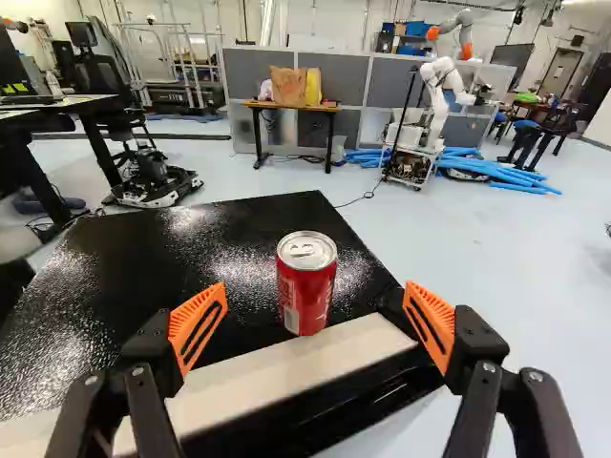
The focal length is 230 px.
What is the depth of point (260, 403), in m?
0.195
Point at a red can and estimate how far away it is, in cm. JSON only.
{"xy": [306, 253], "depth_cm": 20.2}
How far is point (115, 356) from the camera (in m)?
0.217
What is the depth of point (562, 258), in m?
1.722
